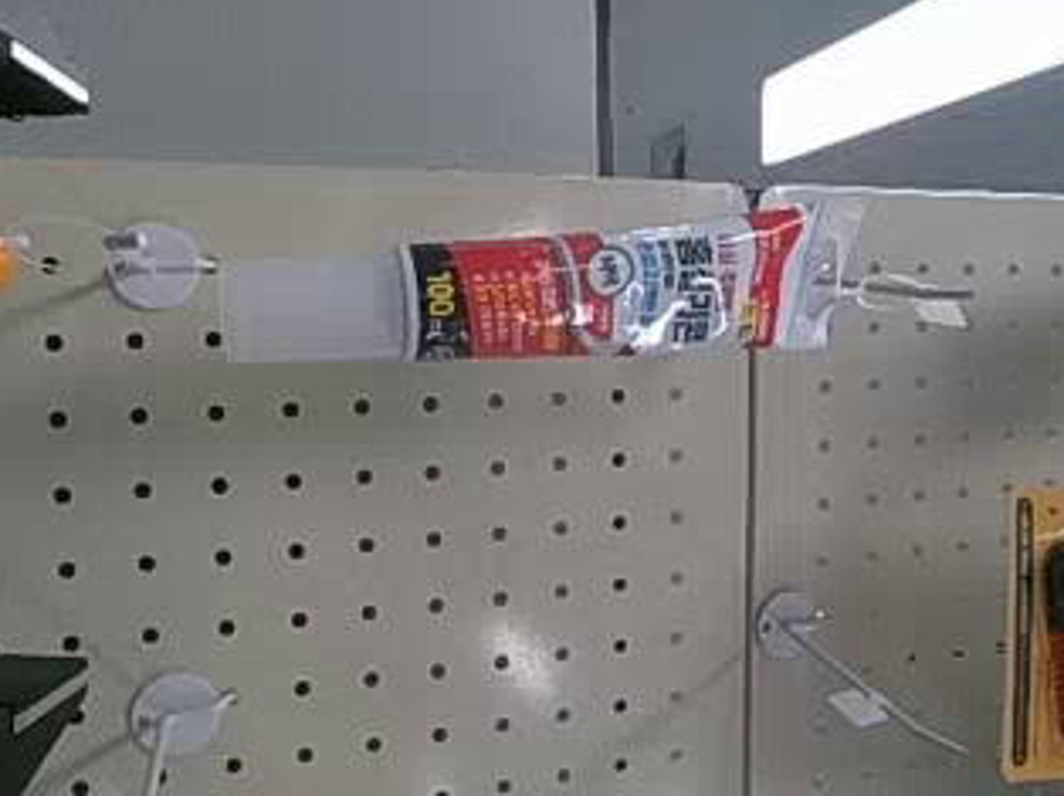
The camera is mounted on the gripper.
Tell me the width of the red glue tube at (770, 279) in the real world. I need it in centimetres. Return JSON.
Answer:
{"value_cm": 3.1}
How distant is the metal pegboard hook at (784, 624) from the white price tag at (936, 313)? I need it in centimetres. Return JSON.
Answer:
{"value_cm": 16.5}
